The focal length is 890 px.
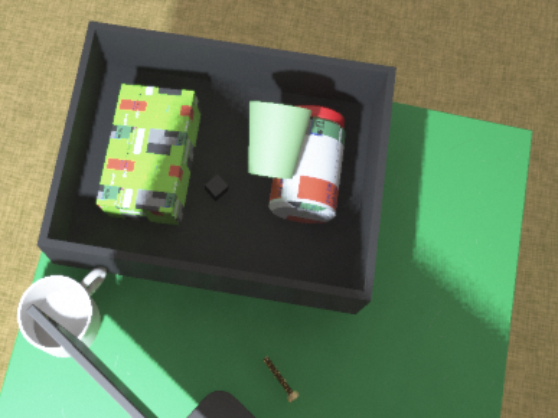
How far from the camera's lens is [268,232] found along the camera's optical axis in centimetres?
119.4

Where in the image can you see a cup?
[276,139]

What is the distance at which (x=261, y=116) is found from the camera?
1.081 meters

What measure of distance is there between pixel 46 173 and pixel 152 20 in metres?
0.442

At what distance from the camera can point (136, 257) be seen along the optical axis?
1.055 m

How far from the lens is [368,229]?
1.103m

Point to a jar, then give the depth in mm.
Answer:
[313,172], 1130 mm

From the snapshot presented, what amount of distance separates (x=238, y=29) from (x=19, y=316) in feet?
3.883

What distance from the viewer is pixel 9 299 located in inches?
74.39

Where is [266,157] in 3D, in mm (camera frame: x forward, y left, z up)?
(1085, 16, 62)

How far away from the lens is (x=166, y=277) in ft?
3.702

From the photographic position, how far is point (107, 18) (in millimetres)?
2065

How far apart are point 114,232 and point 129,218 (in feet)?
0.090

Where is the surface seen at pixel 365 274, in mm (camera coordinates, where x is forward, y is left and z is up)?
(1071, -101, -76)

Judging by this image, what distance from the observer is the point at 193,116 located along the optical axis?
3.839 feet

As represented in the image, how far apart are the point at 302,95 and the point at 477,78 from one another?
0.961m

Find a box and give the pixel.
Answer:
(150,154)
